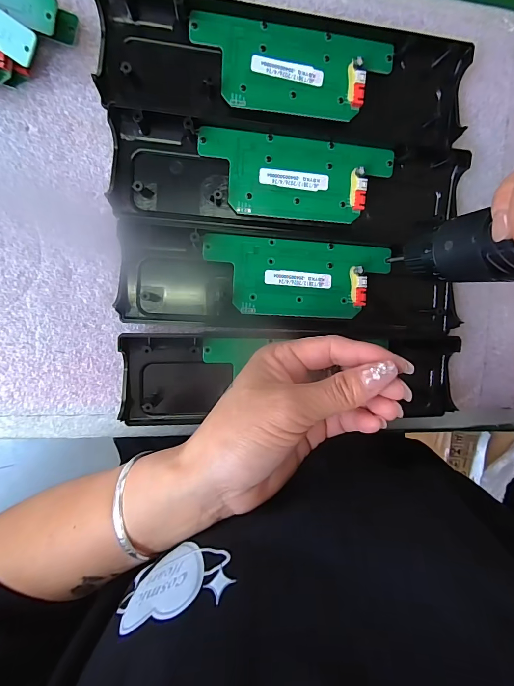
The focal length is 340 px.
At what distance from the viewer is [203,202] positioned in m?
0.236

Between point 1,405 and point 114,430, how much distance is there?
7.4cm

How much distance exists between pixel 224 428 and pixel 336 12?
0.286m

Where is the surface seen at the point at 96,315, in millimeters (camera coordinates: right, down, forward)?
(-110, -21, 241)

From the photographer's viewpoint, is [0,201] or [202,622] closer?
[202,622]

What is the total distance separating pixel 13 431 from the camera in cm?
25.9

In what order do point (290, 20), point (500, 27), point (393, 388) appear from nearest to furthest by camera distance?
point (393, 388)
point (290, 20)
point (500, 27)

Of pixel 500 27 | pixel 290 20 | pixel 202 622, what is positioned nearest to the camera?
pixel 202 622

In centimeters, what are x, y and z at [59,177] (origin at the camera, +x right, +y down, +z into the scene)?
(-13.1, -11.2, 22.7)

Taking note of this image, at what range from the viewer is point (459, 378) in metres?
0.285

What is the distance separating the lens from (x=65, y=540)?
204mm

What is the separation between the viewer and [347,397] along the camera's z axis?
175 mm

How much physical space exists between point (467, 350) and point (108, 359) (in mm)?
284

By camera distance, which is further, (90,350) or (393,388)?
(90,350)

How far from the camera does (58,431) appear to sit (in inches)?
10.36

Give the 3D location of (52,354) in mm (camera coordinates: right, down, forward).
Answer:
(-137, 6, 240)

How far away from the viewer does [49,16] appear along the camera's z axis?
0.618 feet

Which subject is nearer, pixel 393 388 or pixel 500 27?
pixel 393 388

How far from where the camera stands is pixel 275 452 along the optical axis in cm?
17.0

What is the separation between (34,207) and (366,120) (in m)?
0.236

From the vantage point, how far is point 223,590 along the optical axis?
0.161m

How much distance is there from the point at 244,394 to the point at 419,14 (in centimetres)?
29.6

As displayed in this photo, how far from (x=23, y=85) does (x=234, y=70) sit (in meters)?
0.136
